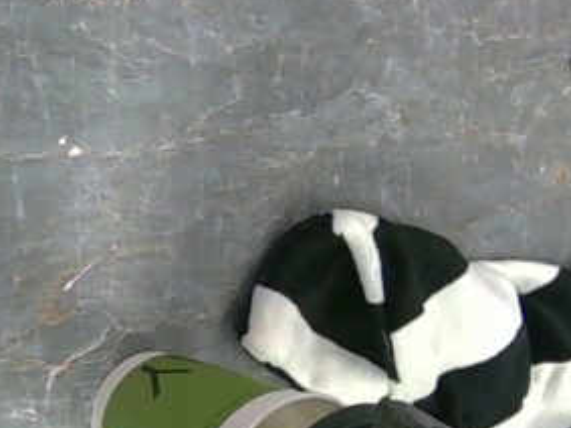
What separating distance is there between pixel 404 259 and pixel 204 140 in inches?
5.09

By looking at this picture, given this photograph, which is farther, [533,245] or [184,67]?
[533,245]

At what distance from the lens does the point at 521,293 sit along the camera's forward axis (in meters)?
0.612

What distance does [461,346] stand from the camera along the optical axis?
517mm

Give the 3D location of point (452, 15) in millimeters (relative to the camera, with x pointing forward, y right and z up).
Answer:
(532, 91, 110)

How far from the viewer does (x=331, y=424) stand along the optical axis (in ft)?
1.046

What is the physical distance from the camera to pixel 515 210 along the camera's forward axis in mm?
609

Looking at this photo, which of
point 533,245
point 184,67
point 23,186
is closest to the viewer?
point 23,186

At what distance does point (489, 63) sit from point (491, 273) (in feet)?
0.411

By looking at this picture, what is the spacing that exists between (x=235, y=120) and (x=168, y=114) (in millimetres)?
40

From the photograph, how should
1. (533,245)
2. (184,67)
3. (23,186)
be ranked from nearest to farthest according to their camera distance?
1. (23,186)
2. (184,67)
3. (533,245)

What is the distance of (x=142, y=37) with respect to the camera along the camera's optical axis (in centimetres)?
39.3

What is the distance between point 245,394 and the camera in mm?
350

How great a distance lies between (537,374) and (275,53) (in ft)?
0.975

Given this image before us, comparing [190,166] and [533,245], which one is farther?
[533,245]

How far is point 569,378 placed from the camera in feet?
1.995

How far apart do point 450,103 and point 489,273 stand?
0.102 m

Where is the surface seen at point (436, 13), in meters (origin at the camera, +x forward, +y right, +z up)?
(0.522, 0.081, 0.110)

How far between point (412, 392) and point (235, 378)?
0.163m

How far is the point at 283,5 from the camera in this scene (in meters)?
0.445

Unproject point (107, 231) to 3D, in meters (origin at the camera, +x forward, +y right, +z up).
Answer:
(0.396, -0.082, -0.008)

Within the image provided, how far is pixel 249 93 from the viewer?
44.0 cm

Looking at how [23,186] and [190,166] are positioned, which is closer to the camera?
[23,186]
